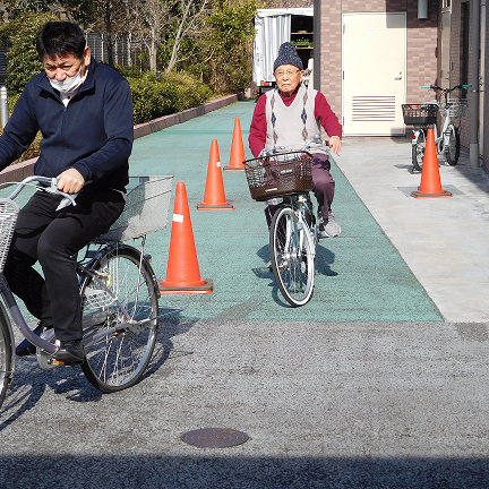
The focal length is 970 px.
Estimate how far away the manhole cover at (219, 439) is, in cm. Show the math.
Endpoints: (180, 437), (248, 437)
Physical size ≈ 31.6 cm
Apparent size = 248 - 180 = 68 px
Distance = focal length * physical size / apparent size = 970 * 31.6 / 68 = 450.8 cm
